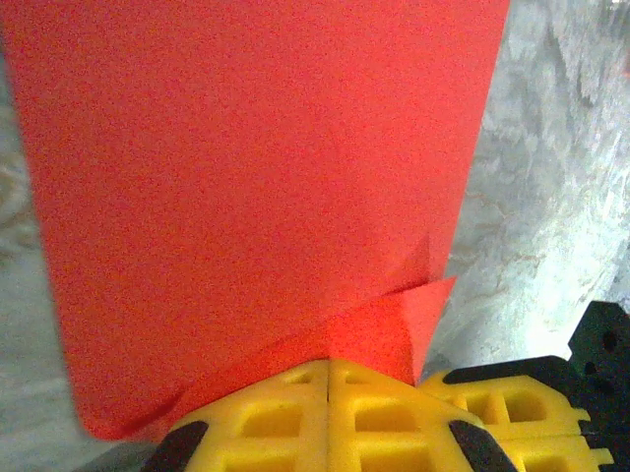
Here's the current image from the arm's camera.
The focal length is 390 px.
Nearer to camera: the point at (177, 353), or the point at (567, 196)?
The point at (177, 353) is the nearer one.
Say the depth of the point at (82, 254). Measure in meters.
0.048 m.
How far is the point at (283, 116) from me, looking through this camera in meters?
Depth: 0.061 m.
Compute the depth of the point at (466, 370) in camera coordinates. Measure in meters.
The point at (466, 370) sits about 0.127 m away.
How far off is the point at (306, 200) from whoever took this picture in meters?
I'd say 0.071 m.
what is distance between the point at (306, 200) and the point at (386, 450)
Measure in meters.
Somewhere around 0.043 m.
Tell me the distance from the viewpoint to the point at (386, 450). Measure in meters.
Approximately 0.058 m.
